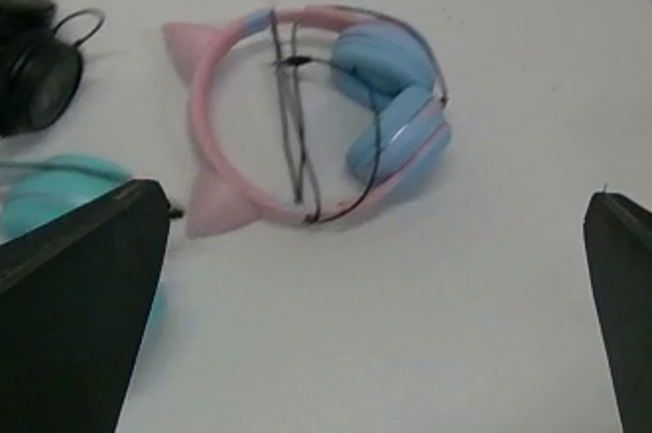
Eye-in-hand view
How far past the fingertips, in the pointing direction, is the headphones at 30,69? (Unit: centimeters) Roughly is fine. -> Roughly 25 centimeters.
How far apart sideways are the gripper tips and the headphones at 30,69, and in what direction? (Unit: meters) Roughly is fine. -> It's 0.23 meters to the left.
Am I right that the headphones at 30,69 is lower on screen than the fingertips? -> No.
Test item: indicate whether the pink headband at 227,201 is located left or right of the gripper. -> left
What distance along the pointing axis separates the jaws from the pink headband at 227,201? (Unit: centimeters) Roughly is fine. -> 23 centimeters.
